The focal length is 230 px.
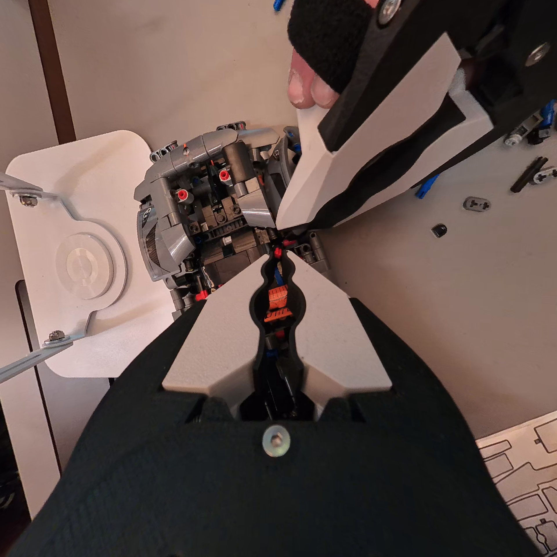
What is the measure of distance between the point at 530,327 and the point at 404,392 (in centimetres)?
18.3

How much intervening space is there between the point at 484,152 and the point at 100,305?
338 millimetres

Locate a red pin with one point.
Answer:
(277, 251)

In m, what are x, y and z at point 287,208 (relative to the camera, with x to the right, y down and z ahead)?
(0.005, -0.038, 0.126)

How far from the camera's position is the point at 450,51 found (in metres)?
0.065

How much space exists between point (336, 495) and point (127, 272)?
23.8 centimetres

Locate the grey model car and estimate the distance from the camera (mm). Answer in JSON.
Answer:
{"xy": [208, 211], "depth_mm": 163}

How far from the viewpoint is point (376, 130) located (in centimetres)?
8.4

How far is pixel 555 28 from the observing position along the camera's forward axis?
0.065 m

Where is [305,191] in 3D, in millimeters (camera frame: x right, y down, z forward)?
(13, -41, 111)

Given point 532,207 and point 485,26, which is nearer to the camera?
point 485,26

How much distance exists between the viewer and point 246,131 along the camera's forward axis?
15.1cm

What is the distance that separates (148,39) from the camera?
193 millimetres

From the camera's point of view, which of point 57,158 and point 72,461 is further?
point 57,158

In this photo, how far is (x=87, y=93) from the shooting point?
20.8 centimetres

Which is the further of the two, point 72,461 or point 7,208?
point 7,208

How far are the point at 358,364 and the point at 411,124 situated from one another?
0.088 meters

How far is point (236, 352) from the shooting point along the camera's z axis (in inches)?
2.86

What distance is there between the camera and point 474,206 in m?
0.163
